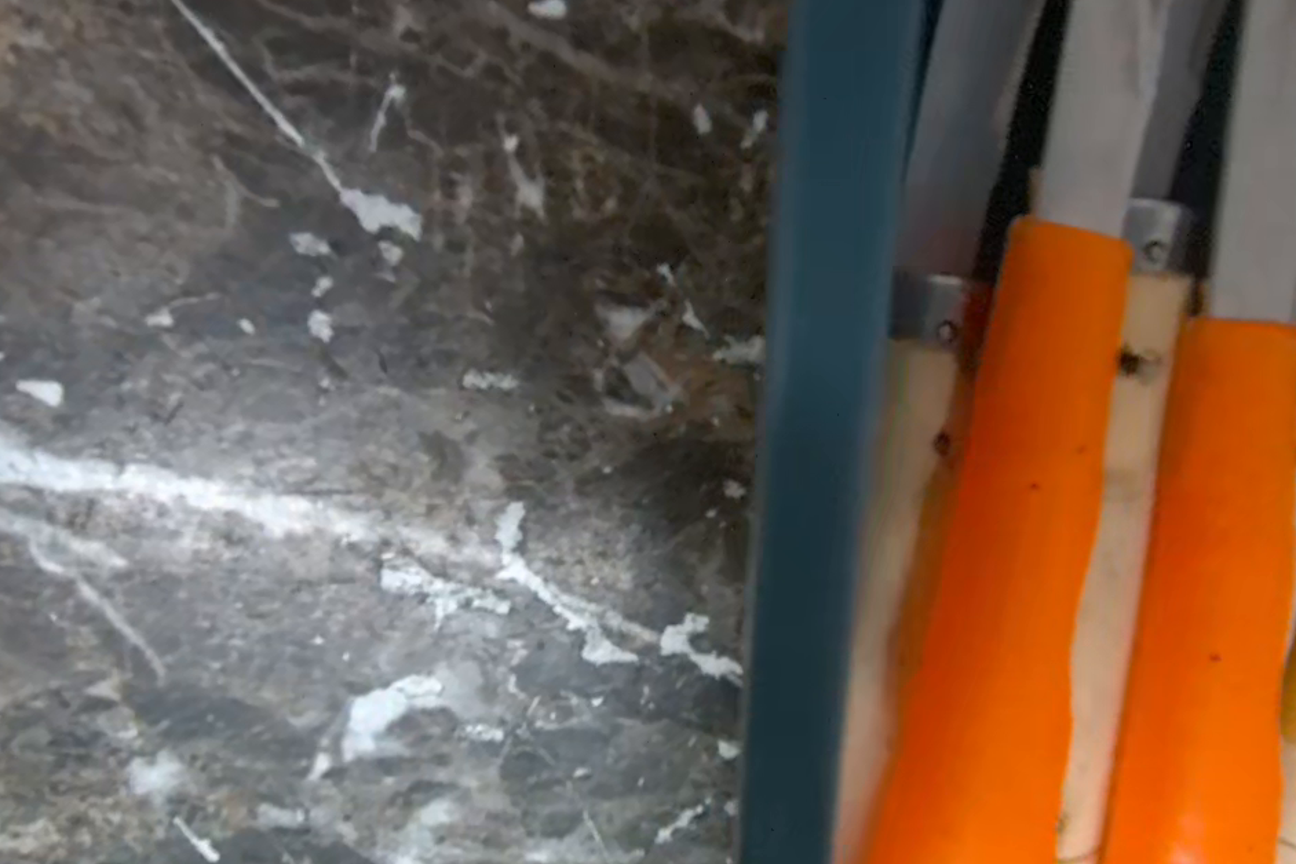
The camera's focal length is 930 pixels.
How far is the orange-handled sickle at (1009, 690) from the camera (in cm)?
10.7
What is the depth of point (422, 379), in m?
0.134
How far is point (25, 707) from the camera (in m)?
0.143
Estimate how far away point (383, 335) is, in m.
0.131
